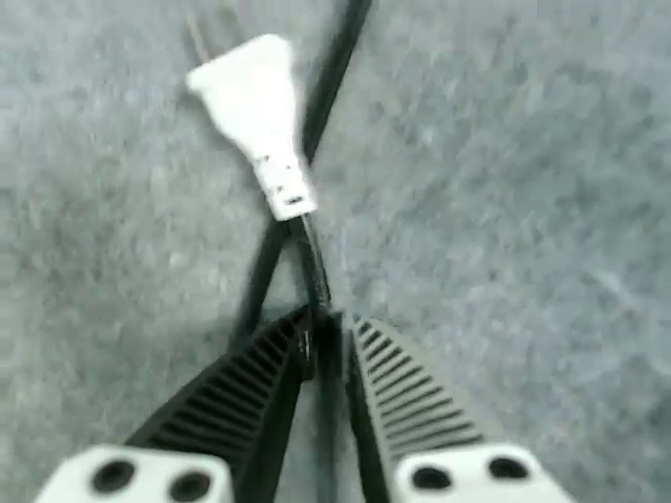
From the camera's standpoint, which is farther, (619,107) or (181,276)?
(181,276)

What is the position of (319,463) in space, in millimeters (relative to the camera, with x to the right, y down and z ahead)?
(-4, 53, 118)

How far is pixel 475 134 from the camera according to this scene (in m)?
0.094

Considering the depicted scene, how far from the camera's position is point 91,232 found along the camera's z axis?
117 mm

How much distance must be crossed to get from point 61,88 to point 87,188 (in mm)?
24

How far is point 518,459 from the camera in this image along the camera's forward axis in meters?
0.075

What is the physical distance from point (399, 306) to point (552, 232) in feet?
0.112

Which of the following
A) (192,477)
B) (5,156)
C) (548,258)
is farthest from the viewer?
(5,156)

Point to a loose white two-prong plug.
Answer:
[257, 105]

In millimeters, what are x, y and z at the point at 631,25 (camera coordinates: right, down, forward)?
(53, -41, 85)

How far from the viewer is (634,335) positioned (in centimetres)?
9.4

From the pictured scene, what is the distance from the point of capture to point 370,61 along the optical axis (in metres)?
0.096

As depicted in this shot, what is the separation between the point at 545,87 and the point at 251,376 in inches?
3.19

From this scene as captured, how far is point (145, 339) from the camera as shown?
119 millimetres

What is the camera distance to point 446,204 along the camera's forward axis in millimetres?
97

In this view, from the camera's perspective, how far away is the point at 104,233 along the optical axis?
0.381 ft

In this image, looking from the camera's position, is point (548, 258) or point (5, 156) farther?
point (5, 156)

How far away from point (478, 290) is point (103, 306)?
9.0 cm
